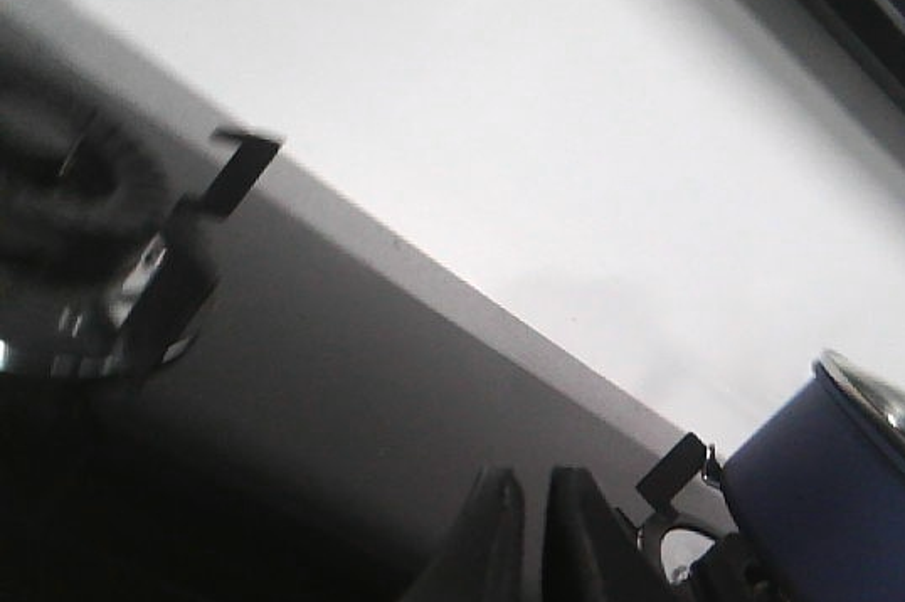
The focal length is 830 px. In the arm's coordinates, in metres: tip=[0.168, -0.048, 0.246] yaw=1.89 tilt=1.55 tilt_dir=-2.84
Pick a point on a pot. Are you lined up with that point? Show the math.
Pot: at (875, 545)
Spot straight below the gripper: below the image
Gap right in the image ≈ 0.215 m
Gap up in the image ≈ 0.193 m
Image right, in the arm's axes = (cos(yaw), sin(yaw)) = (cos(1.89), sin(1.89)) = (-0.314, 0.949)
Image up, in the arm's axes = (-sin(yaw), cos(yaw)) = (-0.949, -0.314)
Move = gap right × image right + gap up × image up = 0.215 × (-0.314, 0.949) + 0.193 × (-0.949, -0.314) = (-0.251, 0.143) m
Goal = tip + move = (0.168, -0.048) + (-0.251, 0.143) = (-0.083, 0.095) m
Length of the move = √((-0.251)² + 0.143²) = 0.289 m
Lined up (within 0.02 m)? 0.289 ≥ 0.02, so no
